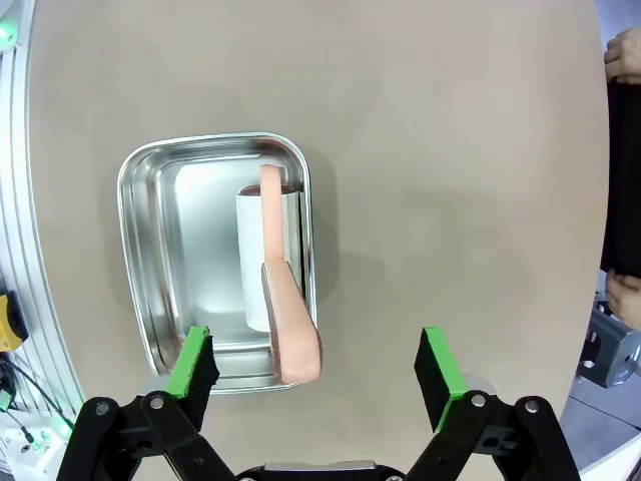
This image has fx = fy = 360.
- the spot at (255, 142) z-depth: 9 inches
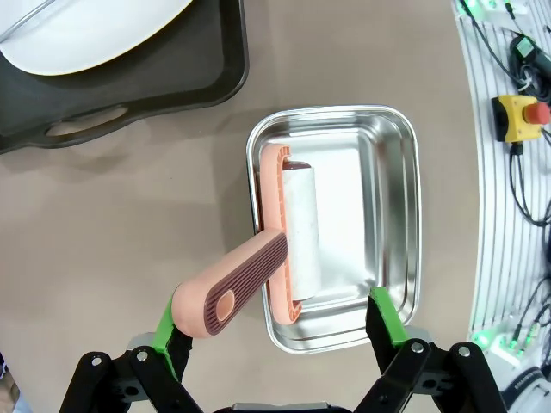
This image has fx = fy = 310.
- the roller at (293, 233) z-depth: 9 inches
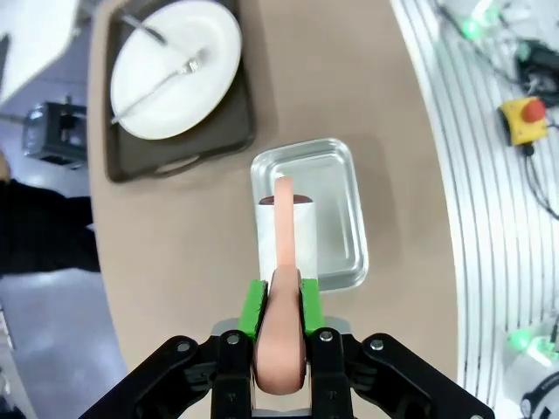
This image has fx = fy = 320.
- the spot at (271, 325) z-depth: 5 inches
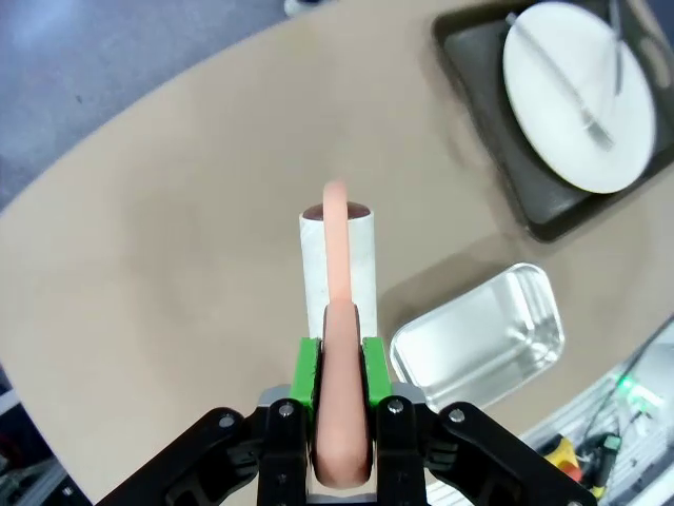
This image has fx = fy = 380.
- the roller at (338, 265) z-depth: 7 inches
